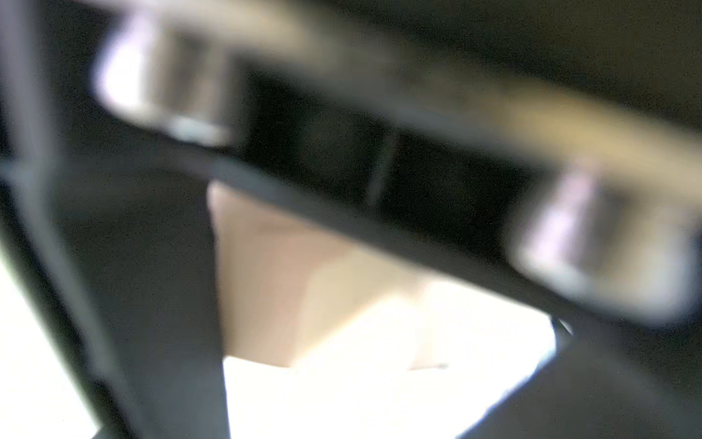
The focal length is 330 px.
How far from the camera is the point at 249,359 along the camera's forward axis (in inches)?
3.70

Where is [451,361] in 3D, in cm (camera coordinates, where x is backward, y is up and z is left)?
(-16.9, -6.4, -4.9)

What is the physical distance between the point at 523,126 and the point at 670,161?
0.015m

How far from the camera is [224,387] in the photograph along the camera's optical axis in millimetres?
85

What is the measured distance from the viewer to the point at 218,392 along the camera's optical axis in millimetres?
83

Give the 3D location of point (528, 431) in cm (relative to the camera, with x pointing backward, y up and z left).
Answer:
(-3.5, -2.0, -1.8)

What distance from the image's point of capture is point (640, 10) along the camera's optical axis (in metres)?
0.027

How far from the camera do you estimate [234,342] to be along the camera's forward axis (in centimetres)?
8.9

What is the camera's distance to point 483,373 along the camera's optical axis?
17.3cm

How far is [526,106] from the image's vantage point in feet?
0.106

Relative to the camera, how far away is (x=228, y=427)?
8.9 cm

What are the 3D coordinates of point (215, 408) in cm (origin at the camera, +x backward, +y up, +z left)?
(-8.2, -4.2, 3.3)

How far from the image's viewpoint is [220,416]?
8.4cm

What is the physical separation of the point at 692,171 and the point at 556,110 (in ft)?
0.049
